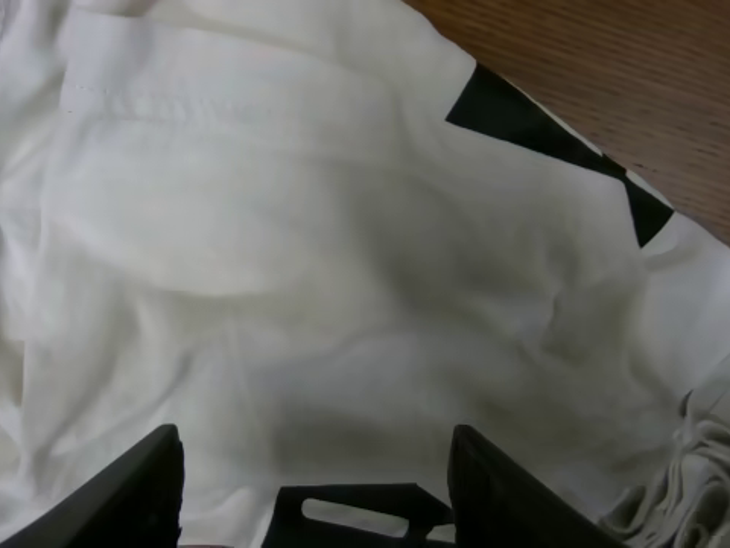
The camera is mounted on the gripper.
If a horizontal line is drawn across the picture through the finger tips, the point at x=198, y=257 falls above it.
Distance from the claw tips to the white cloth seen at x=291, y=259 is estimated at 6.7 centimetres.
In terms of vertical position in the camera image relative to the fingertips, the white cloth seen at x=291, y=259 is further up.
